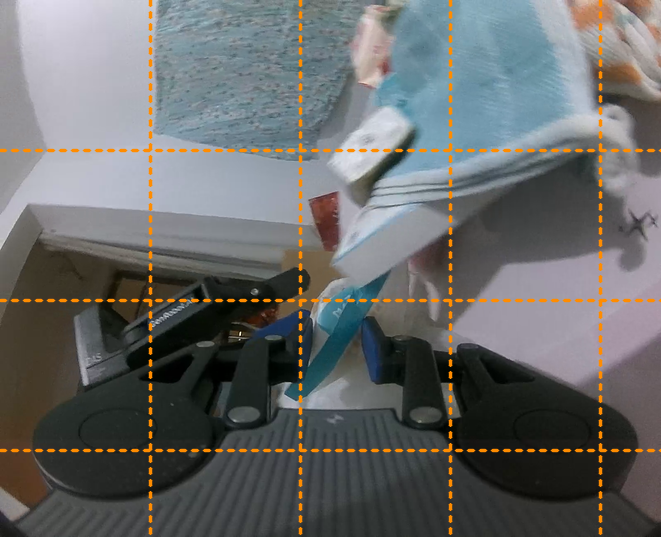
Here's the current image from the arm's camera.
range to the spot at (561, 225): 3.7 in
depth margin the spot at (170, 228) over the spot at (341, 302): 54.9 in
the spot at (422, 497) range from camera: 1.4 in
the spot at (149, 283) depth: 107.0 in
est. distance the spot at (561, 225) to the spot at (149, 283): 129.2 in
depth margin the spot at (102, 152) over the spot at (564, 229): 58.9 in
